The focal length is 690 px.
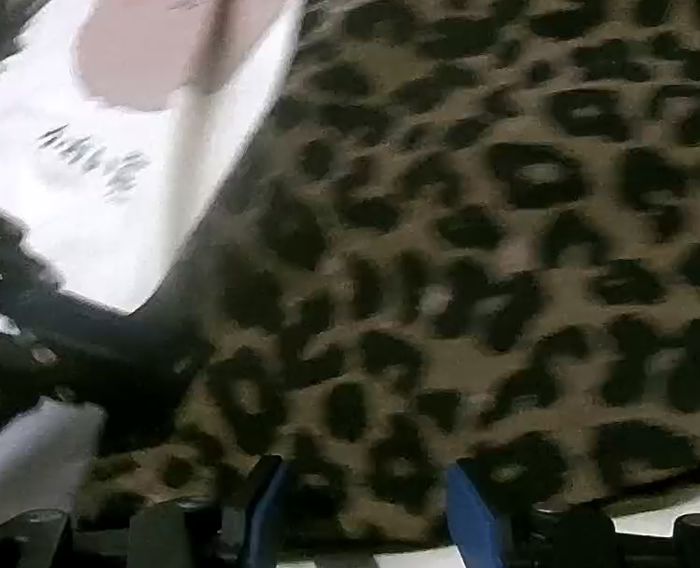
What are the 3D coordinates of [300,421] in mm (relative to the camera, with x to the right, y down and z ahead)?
(-14, 38, 189)

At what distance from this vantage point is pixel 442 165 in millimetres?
202

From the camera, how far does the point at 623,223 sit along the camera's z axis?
17.1cm

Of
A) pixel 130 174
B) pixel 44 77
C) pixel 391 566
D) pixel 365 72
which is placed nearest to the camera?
pixel 391 566

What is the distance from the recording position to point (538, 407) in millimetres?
164

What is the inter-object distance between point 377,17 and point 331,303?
0.111m

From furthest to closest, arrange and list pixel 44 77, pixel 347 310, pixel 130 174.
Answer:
pixel 44 77
pixel 130 174
pixel 347 310

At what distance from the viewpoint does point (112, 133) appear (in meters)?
0.325

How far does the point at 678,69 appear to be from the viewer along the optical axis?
0.609ft

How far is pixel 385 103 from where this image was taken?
223 millimetres

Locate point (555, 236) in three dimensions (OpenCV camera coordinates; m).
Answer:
(0.054, -0.013, 0.179)

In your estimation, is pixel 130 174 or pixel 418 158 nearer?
pixel 418 158

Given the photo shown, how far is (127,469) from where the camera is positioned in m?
0.201

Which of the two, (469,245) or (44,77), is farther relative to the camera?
(44,77)

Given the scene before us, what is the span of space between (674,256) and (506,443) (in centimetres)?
6.3

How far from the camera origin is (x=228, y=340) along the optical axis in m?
0.206

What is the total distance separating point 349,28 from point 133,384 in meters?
0.142

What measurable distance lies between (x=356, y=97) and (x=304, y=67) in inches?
0.95

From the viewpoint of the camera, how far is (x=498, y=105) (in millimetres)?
203

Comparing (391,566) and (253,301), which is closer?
(391,566)

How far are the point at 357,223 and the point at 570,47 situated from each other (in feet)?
0.294

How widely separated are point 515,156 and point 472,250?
0.101 feet

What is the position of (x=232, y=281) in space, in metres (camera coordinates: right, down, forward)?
(-0.036, -0.001, 0.213)
